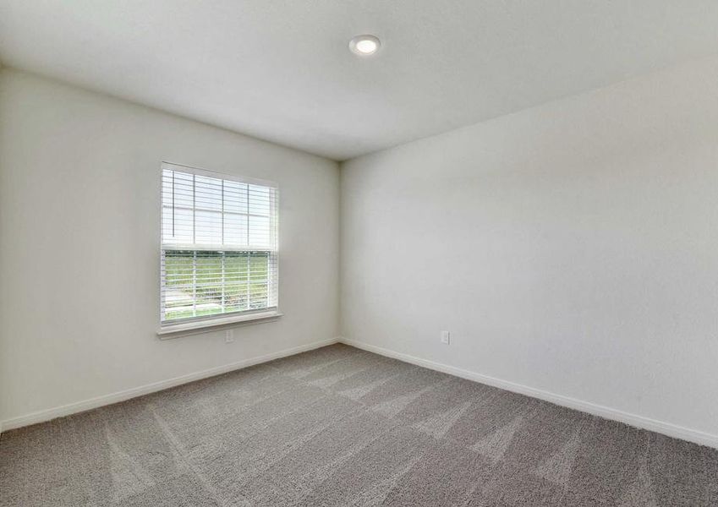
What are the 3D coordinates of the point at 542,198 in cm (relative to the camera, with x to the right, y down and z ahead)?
(157, -47, 277)

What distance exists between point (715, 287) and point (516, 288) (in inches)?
47.9

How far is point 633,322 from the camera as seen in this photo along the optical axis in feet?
7.73

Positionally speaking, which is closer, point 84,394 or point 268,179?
point 84,394

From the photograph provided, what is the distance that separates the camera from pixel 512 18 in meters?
1.75

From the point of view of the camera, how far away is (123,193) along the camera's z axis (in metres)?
2.70

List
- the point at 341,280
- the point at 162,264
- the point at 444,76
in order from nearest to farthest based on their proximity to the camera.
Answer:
1. the point at 444,76
2. the point at 162,264
3. the point at 341,280

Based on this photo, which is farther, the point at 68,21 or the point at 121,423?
the point at 121,423

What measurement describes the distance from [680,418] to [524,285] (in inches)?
50.7

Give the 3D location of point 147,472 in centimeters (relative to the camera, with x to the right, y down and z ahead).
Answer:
(-120, 124, 184)

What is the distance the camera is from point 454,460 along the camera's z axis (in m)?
1.97

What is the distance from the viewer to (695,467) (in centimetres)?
190

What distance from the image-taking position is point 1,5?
5.49 ft

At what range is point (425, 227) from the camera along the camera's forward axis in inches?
141

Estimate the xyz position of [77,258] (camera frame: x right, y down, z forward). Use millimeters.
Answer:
(-2164, 36, 2496)

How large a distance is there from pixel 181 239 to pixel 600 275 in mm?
3565

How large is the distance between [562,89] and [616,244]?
1251 mm

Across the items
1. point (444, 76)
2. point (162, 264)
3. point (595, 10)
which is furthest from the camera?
point (162, 264)

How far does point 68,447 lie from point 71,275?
1193 mm

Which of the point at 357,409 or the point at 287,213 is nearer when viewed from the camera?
the point at 357,409

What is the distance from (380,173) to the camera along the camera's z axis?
401 centimetres

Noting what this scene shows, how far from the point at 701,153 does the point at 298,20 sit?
105 inches

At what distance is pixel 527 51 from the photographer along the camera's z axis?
204 cm
